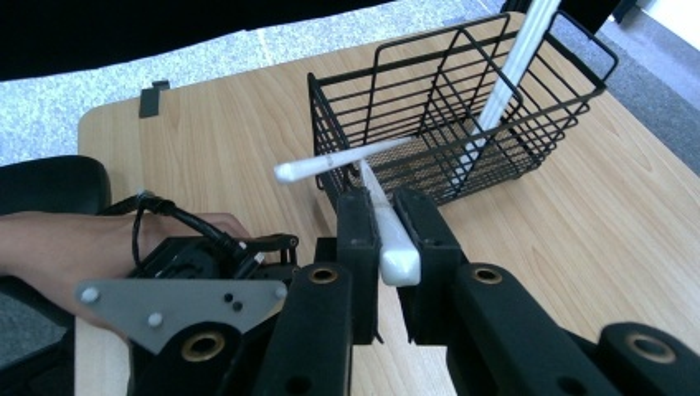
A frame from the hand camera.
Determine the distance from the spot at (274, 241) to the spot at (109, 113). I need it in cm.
Just about 29.7 cm.
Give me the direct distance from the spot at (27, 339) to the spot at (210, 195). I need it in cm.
About 91.8 cm.
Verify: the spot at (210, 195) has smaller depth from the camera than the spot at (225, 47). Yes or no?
Yes.
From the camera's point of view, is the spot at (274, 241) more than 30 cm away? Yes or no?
No.
